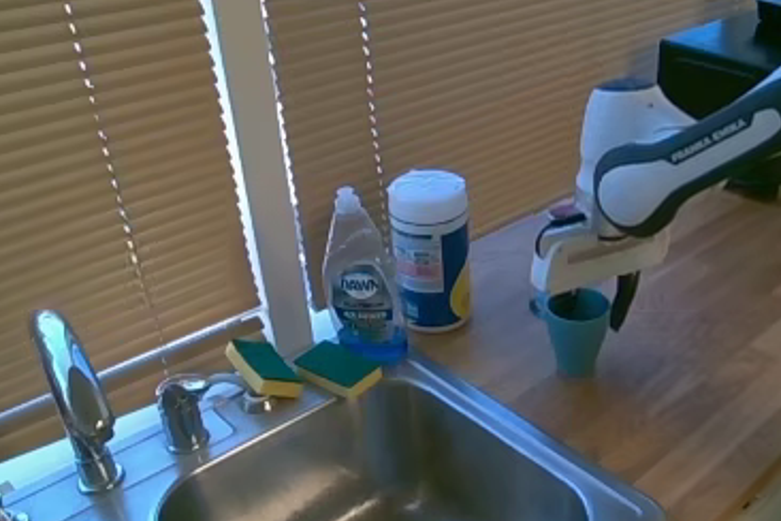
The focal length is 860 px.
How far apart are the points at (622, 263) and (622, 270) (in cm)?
1.0
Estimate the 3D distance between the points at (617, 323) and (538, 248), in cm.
20.3
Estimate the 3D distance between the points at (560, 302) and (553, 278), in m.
0.060
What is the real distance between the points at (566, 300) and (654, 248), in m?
0.137
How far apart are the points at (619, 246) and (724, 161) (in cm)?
28.1
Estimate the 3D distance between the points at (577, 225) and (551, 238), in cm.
3.9
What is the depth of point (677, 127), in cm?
94.2
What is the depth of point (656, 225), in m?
0.883
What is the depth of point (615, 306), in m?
1.160
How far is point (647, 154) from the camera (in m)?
0.859
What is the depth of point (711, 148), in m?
0.818
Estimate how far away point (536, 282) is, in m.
1.049
